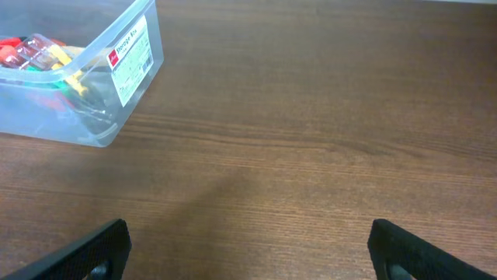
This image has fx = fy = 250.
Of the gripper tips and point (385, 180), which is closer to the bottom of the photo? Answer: the gripper tips
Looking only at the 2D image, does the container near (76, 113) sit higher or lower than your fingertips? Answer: higher
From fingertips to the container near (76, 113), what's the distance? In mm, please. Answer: 180 mm
